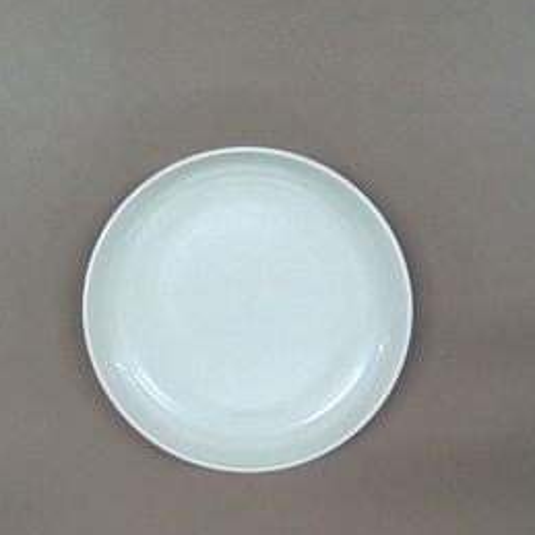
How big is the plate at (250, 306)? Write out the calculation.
Actual size ≈ 19.7 cm
Edge pixels: (101, 236), (393, 382)
Size in pixels = √((393 - 101)² + (382 - 236)²) = 326 px
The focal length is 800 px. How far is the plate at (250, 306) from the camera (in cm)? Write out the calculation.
Depth = focal length × actual size / size in pixels = 800 × 19.7 / 326 = 48.3 cm
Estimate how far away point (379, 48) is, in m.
0.464
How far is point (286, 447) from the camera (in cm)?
51.2
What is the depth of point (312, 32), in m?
0.462
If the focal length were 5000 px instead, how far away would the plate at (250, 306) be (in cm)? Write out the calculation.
Depth = focal length × actual size / size in pixels = 5000 × 19.7 / 326 = 302.1 cm
